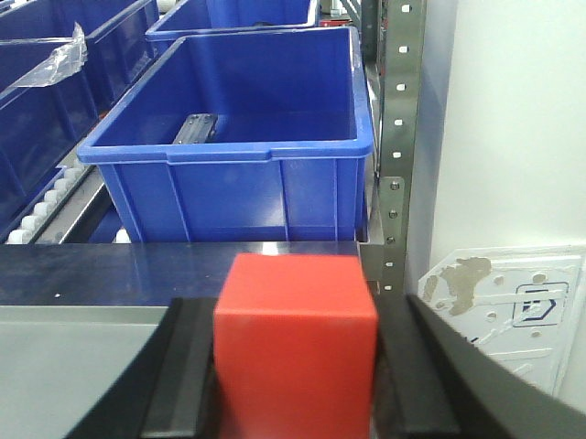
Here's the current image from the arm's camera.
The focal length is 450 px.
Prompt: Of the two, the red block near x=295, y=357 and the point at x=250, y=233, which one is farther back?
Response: point at x=250, y=233

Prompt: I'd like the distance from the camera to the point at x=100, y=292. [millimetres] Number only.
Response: 511

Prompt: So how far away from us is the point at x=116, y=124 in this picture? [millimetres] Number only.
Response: 600

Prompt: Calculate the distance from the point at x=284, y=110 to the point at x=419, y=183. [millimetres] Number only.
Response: 313

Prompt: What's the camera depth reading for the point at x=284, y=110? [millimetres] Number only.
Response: 942

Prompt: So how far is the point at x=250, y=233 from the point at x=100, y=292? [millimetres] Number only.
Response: 190

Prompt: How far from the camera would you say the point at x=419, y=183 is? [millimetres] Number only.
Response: 842

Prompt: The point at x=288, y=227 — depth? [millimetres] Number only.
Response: 583

